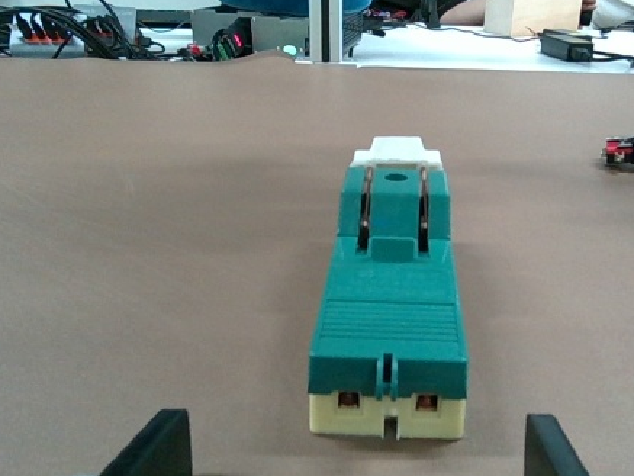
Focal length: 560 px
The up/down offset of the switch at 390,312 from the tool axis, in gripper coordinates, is 0.038 metres up.
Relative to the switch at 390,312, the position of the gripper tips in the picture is lower.
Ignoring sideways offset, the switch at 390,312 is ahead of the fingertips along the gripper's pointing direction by 0.006 metres.
